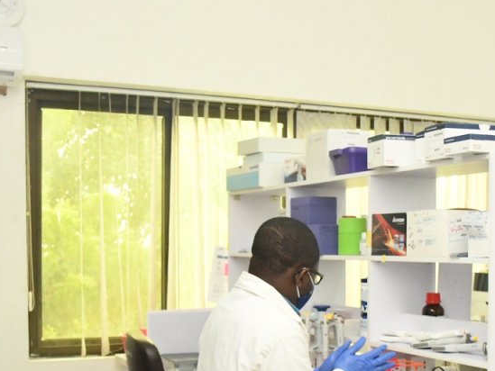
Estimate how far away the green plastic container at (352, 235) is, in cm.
315.4
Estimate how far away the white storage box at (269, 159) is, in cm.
380.5
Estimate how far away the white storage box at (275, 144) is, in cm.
383.2
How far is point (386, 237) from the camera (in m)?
2.896
